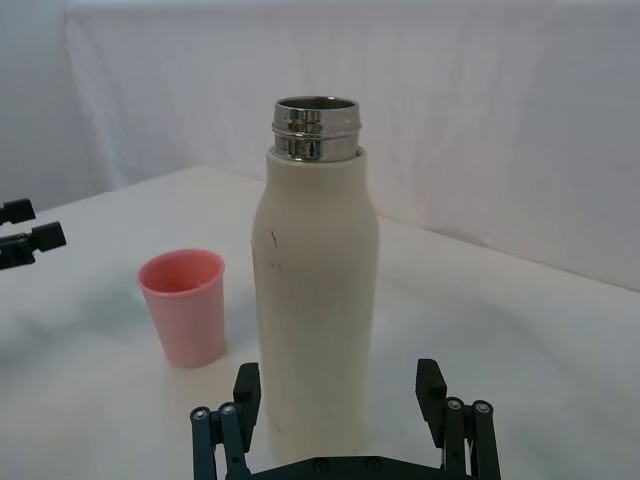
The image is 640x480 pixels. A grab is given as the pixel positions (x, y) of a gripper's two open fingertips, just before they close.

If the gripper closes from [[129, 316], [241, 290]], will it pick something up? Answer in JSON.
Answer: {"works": true}

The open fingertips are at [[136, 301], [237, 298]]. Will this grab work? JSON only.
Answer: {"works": true}

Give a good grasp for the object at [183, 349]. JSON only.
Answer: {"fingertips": [[129, 310], [239, 287]]}

